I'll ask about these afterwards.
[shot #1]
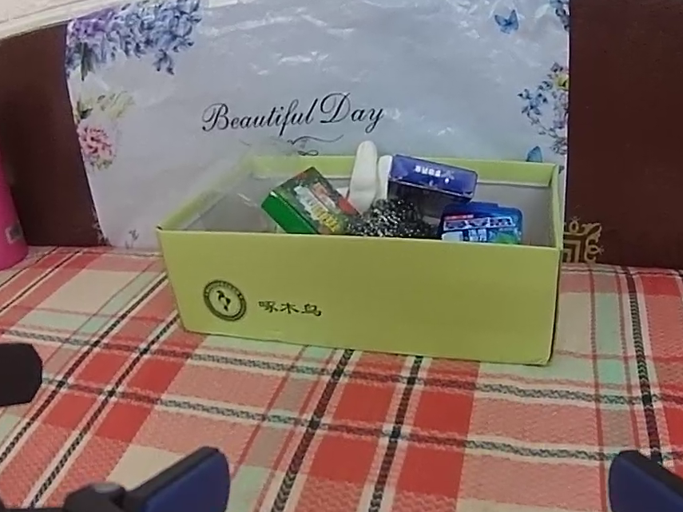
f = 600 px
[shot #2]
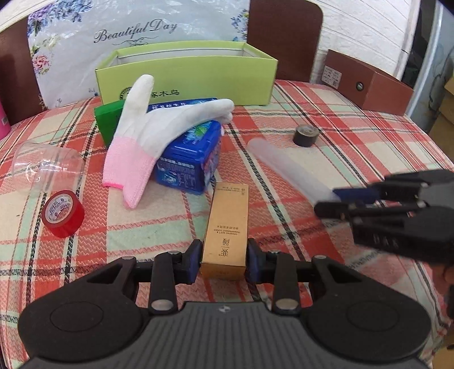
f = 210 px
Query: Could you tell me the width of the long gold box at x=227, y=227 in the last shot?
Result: 29 millimetres.
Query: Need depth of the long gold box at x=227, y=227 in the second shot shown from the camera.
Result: 148 millimetres.
